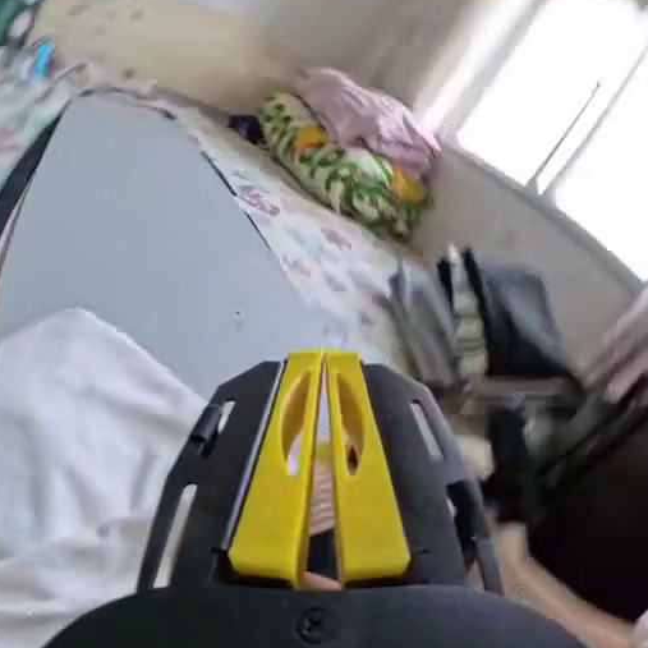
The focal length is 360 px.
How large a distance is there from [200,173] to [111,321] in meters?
0.758

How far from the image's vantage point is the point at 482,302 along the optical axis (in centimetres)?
80.2

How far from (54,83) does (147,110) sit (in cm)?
50.6

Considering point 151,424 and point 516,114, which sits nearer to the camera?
point 151,424

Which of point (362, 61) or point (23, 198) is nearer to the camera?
point (23, 198)

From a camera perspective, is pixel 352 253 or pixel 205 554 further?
pixel 352 253

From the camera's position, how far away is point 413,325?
2.894 feet

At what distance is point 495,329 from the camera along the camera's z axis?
2.433 feet

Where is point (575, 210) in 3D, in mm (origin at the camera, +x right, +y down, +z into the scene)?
(1322, -617, 1571)

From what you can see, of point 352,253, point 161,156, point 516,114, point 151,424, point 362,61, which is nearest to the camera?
point 151,424

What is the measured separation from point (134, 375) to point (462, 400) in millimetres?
648

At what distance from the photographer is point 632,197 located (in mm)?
1339

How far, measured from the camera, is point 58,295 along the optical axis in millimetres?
371

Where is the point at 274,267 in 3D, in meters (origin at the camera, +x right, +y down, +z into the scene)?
(-0.104, -0.118, 0.744)

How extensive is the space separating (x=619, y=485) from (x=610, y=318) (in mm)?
904

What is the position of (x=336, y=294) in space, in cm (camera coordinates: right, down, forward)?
(3.1, -7.2, 87.3)

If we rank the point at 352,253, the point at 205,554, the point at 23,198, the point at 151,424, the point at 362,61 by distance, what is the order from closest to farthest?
the point at 205,554 → the point at 151,424 → the point at 23,198 → the point at 352,253 → the point at 362,61

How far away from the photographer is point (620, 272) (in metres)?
1.205

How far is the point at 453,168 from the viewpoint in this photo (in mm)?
1837

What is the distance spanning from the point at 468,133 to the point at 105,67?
7.504ft

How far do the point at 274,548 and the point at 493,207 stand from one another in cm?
194.6

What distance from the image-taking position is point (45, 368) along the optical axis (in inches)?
11.65

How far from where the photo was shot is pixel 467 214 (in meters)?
1.782
